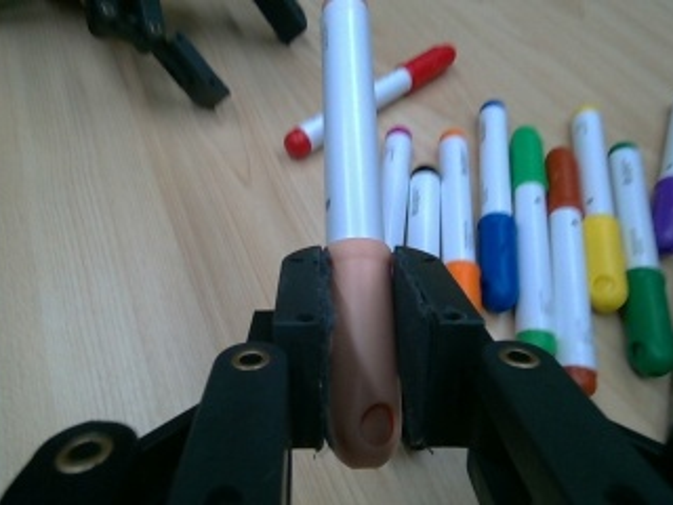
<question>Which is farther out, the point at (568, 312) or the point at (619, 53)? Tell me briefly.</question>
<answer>The farther one is the point at (619, 53).</answer>
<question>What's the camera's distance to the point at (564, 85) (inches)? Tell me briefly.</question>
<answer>About 11.9 inches from the camera.</answer>
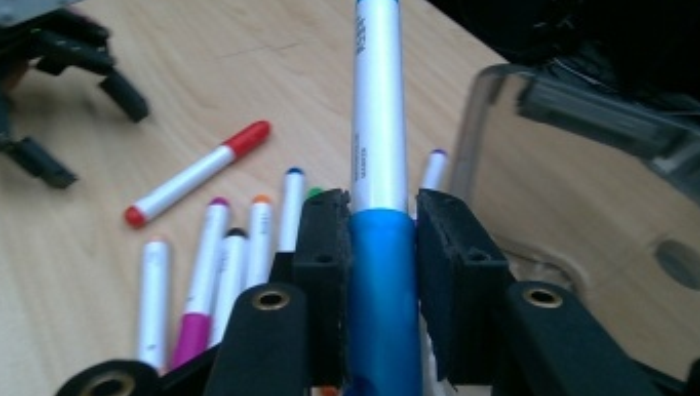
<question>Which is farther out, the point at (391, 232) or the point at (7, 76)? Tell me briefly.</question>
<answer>The farther one is the point at (7, 76).</answer>
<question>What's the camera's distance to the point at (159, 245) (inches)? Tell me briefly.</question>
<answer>About 11.0 inches from the camera.</answer>
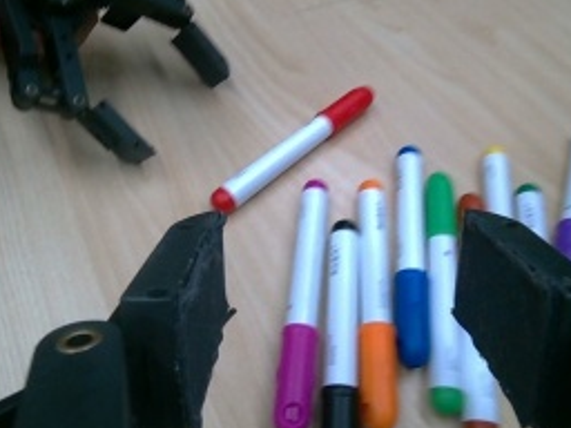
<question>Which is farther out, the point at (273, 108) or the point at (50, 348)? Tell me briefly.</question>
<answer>The farther one is the point at (273, 108).</answer>
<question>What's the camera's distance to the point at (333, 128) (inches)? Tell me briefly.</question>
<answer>About 11.9 inches from the camera.</answer>
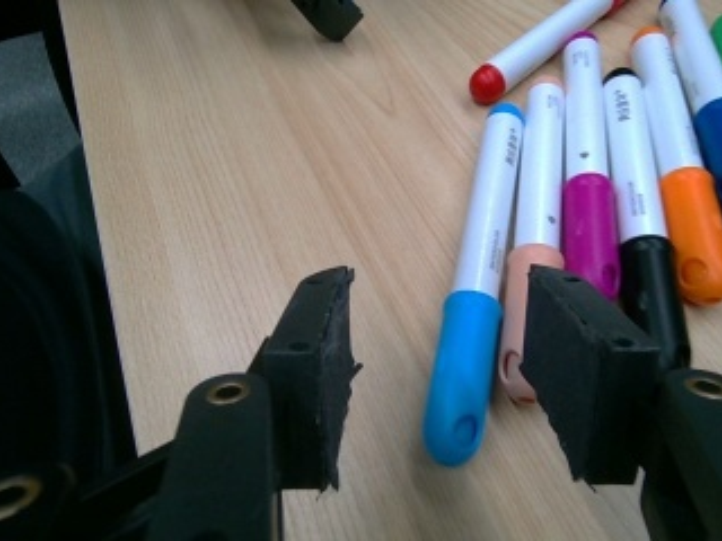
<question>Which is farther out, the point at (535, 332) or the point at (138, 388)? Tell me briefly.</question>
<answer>The farther one is the point at (138, 388).</answer>
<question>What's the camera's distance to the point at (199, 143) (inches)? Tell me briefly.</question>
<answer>About 8.4 inches from the camera.</answer>
